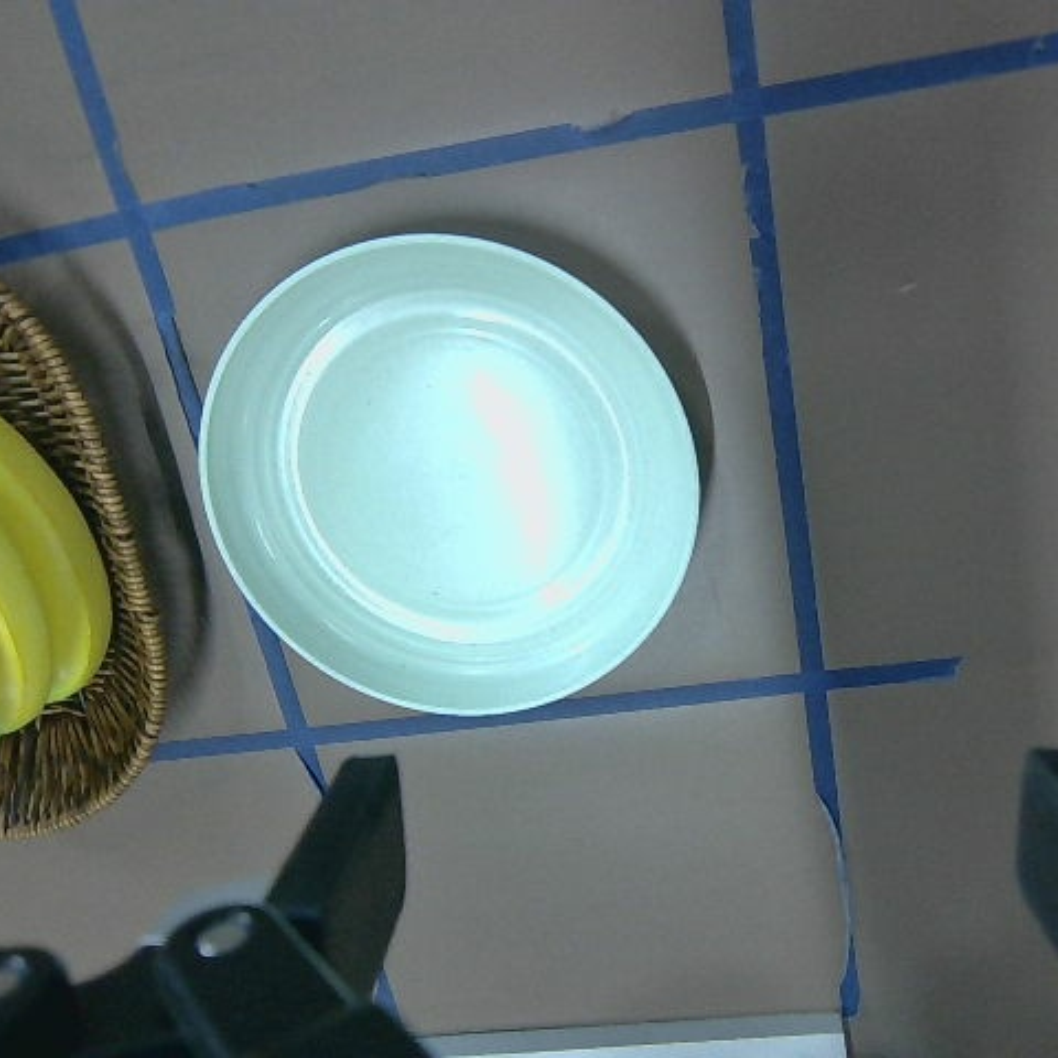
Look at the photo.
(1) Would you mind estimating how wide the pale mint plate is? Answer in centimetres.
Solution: 19.6
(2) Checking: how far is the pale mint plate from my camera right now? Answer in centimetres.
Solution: 41.9
